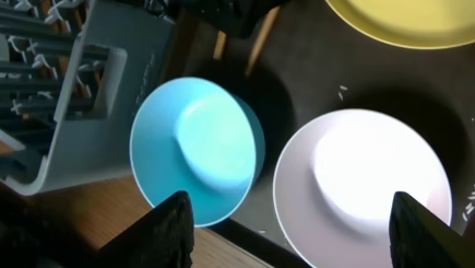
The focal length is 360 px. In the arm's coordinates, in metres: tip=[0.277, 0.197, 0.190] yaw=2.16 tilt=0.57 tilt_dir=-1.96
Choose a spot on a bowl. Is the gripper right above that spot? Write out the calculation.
Bowl: at (357, 158)
Where the gripper would land: (371, 146)
Error right in the picture ≈ -0.010 m
Error up in the picture ≈ -0.010 m
Picture right, in the arm's axes = (cos(yaw), sin(yaw)) = (cos(2.16), sin(2.16)) = (-0.556, 0.831)
Picture up, in the arm's axes = (-sin(yaw), cos(yaw)) = (-0.831, -0.556)
Move = error right × picture right + error up × picture up = -0.010 × (-0.556, 0.831) + (-0.010) × (-0.831, -0.556) = (0.014, -0.003) m
New position = tip + move = (0.277, 0.197) + (0.014, -0.003) = (0.291, 0.194) m
Length of the move = √(0.014² + (-0.003)²) = 0.014 m
Lined up (within 0.02 m)? 0.014 < 0.02, so yes
